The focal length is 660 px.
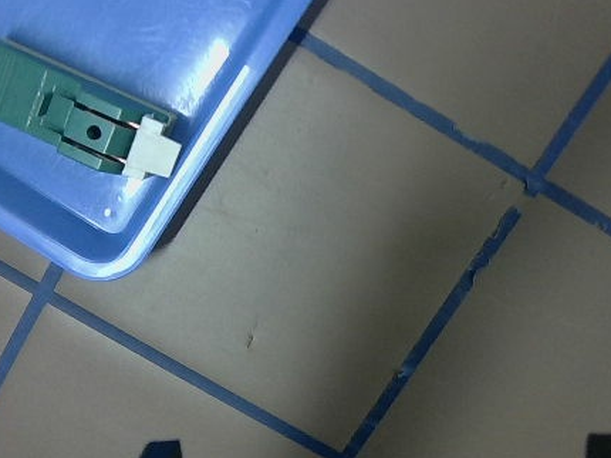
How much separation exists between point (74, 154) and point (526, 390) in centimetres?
33.3

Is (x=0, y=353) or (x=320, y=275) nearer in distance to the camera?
(x=320, y=275)

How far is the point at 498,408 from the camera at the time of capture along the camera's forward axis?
1.498 feet

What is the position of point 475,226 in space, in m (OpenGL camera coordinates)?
(0.112, 0.001, -0.430)

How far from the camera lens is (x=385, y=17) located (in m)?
0.405

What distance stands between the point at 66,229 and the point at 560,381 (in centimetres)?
34.7

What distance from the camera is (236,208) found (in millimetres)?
439

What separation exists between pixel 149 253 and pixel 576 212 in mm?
283

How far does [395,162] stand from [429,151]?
0.023 meters

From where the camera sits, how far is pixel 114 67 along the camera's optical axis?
422mm

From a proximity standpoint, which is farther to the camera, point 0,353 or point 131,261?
point 0,353

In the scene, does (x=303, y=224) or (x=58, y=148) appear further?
(x=303, y=224)

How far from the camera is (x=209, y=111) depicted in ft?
1.321

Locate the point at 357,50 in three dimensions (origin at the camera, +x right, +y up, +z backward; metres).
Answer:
(0.033, 0.112, -0.411)

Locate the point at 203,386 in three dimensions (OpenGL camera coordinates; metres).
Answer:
(-0.071, -0.110, -0.468)

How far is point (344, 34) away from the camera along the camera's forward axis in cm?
40.9

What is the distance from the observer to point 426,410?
46.0 cm

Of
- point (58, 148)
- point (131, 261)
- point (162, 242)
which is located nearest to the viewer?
point (58, 148)

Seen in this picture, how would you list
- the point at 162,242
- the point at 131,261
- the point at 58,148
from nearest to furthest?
the point at 58,148 → the point at 131,261 → the point at 162,242

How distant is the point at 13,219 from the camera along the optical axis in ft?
1.389

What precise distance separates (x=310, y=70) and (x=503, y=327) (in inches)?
8.44

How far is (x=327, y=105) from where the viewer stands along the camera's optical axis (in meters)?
0.419

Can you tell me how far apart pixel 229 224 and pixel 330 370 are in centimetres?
12.3
